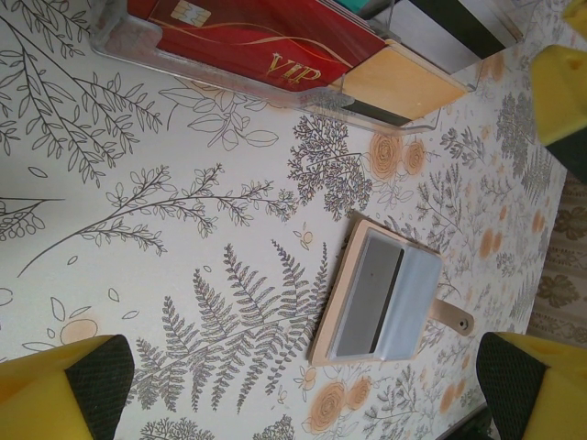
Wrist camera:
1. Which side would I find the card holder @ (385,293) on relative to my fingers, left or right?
Right
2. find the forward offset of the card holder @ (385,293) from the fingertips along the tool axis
153 millimetres
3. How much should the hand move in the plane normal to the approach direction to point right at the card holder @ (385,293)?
Right 66 millimetres; down 98 millimetres
